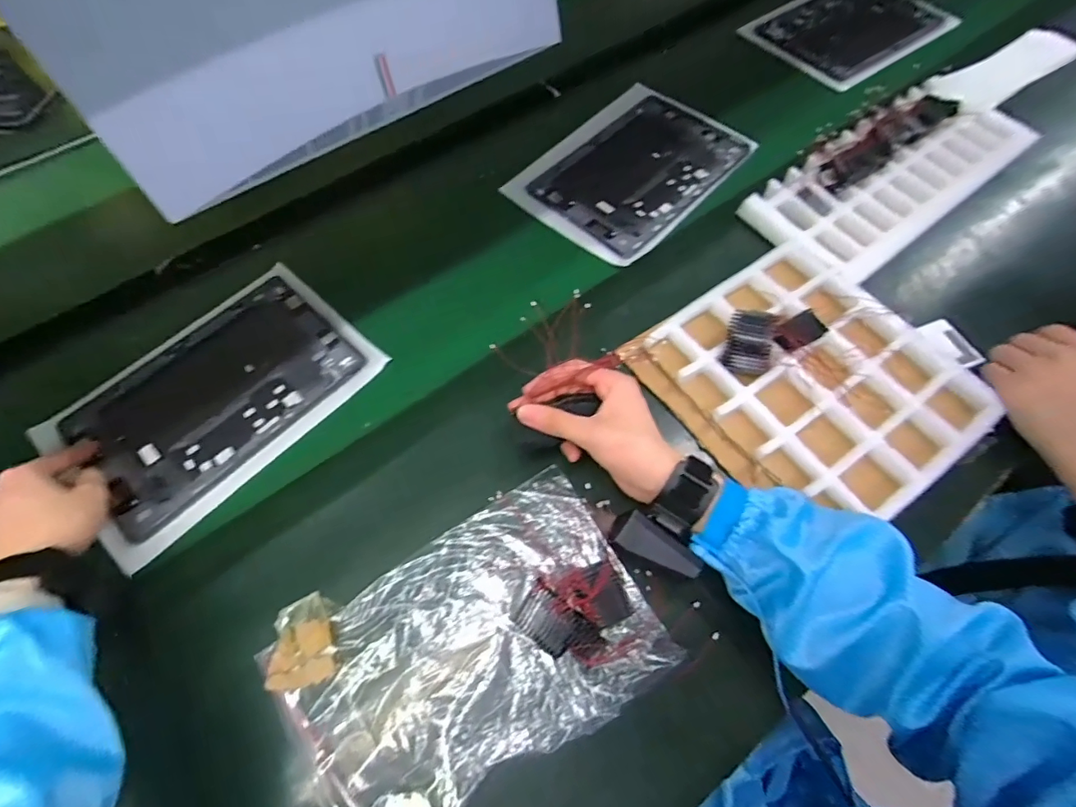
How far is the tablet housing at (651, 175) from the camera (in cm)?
62.1
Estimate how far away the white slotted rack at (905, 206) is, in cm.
57.9
